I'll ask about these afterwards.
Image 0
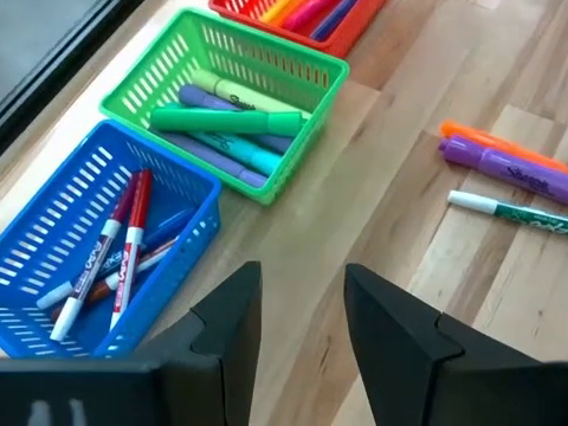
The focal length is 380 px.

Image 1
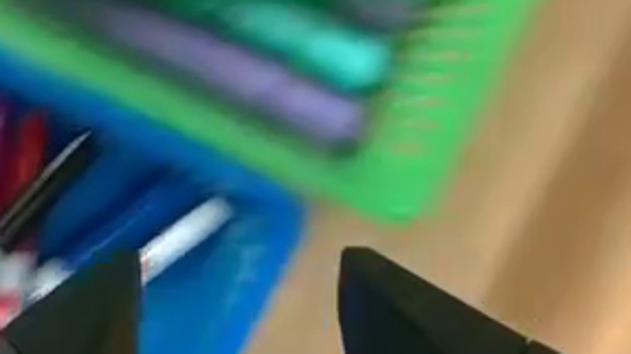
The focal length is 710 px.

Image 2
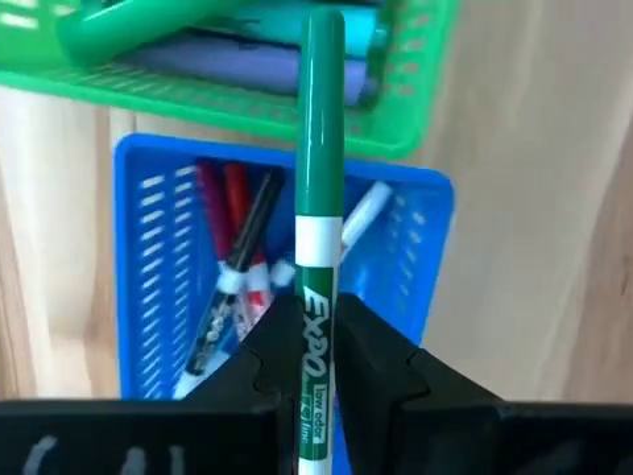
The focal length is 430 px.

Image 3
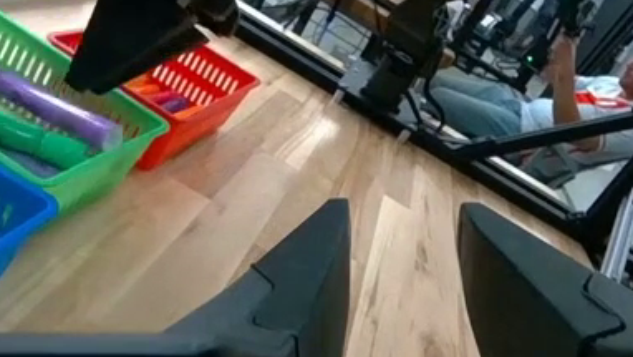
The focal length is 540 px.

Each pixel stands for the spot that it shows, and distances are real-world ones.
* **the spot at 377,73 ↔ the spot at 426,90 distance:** 0.087 m
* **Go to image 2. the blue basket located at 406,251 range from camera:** 0.162 m
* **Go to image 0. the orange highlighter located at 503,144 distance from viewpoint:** 0.273 m
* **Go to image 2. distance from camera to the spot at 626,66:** 0.173 m
